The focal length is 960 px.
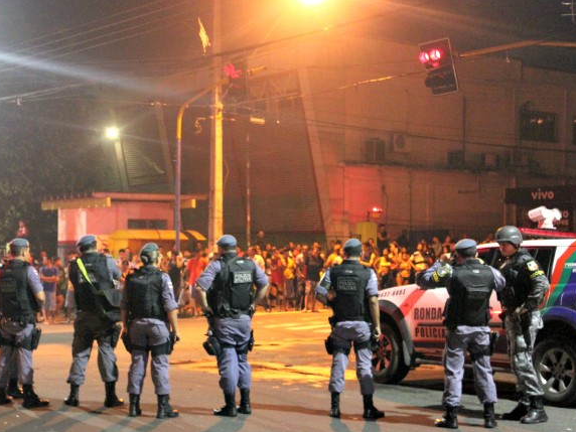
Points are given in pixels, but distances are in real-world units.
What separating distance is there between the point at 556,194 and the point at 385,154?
28.4 ft

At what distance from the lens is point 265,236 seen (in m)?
38.2

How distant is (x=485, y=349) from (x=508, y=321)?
21.1 inches

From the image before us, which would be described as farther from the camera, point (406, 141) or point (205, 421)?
point (406, 141)

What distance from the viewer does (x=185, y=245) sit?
113 feet

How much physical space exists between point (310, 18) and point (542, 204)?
1089 cm

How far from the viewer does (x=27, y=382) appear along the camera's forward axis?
9.71 m

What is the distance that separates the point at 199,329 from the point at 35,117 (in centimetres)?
2115

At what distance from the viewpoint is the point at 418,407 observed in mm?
10085

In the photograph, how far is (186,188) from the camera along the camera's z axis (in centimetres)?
4259

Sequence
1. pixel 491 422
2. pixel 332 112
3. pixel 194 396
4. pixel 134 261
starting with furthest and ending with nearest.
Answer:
pixel 332 112, pixel 134 261, pixel 194 396, pixel 491 422

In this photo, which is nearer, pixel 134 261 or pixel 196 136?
pixel 134 261

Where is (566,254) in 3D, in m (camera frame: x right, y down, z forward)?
(2.98, 0.41, 10.26)

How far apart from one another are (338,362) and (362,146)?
26698mm

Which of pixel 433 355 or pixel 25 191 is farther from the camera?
pixel 25 191

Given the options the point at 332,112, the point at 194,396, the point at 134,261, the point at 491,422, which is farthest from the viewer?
the point at 332,112

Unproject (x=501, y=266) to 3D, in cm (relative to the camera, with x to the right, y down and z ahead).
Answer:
(209, 49, 938)

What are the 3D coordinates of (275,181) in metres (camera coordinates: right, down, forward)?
(-0.48, -1.31, 36.84)

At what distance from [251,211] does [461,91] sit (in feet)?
31.8

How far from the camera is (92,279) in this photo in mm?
9849

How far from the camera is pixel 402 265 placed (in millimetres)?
23345

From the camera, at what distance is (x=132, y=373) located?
921cm

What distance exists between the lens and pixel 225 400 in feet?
31.4
